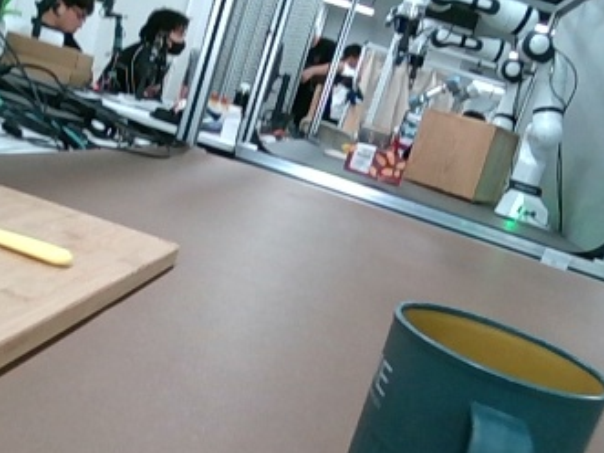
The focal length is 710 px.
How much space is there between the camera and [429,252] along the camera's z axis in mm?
1174

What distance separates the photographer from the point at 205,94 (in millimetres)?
1607

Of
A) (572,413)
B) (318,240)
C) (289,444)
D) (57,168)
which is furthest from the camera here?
(318,240)

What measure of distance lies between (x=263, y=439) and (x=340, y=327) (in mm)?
238

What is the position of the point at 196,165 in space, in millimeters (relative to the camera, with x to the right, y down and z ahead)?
(-202, -115, 1350)

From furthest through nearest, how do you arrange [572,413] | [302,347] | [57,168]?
[57,168] > [302,347] > [572,413]

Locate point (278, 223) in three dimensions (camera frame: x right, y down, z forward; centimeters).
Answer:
(-3.3, -0.3, 96.9)

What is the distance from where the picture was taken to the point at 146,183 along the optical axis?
3.162 ft

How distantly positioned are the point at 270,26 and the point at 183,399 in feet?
6.571

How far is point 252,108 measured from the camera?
2.283 m

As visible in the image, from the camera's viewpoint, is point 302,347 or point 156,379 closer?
point 156,379

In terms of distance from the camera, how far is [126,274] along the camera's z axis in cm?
46.8

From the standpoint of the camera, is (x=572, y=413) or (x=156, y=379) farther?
(x=156, y=379)

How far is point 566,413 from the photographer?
0.731 ft

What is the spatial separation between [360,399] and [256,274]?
24.3 centimetres

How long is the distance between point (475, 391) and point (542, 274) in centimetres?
119.1

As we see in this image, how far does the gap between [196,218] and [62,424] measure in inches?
21.72

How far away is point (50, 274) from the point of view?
0.418 meters

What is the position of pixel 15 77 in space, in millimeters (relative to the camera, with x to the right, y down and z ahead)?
(-520, -270, 1271)

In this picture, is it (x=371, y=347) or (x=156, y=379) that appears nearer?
(x=156, y=379)

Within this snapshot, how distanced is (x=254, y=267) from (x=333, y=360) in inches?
8.48

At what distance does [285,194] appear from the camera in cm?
133.2

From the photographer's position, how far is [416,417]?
233 mm
